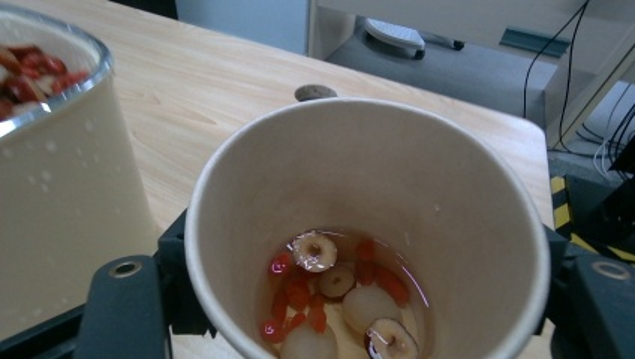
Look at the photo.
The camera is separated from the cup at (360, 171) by 12 centimetres.
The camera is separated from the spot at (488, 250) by 8 centimetres.
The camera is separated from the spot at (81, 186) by 13 centimetres.
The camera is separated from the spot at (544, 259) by 6 centimetres.
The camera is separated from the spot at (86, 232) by 14 centimetres.
